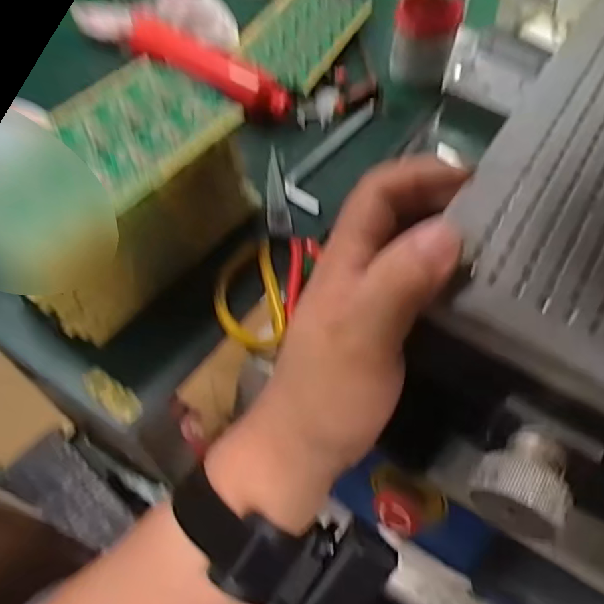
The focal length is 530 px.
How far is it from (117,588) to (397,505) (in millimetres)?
235

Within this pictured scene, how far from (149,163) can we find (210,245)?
0.294 feet

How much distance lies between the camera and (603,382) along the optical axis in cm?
18.3

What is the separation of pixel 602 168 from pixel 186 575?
0.844 ft

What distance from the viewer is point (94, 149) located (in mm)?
351

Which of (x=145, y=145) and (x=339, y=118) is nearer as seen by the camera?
(x=145, y=145)

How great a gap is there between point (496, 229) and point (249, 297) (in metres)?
0.232

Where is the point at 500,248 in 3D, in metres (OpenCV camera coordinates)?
(0.080, -0.022, 0.213)

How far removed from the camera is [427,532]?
1.344 feet

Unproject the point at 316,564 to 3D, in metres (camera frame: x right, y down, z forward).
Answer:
(0.007, 0.124, 0.249)

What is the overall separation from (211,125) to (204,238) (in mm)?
84

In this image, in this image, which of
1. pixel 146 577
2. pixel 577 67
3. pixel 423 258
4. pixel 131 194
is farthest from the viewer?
pixel 577 67

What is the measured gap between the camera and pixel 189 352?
39.5 cm

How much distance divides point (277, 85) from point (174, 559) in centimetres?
43.1

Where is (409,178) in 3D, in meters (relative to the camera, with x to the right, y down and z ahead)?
(0.047, -0.054, 0.232)

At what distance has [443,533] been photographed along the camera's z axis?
0.410 m

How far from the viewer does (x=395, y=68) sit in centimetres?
56.6

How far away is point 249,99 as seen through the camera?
0.489m

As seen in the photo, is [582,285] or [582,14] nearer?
[582,285]

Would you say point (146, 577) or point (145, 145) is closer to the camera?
point (146, 577)

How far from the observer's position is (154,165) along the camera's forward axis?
34.0 cm

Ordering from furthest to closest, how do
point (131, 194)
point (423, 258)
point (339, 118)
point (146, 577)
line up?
point (339, 118)
point (131, 194)
point (146, 577)
point (423, 258)

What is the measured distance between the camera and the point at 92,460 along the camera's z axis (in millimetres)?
825
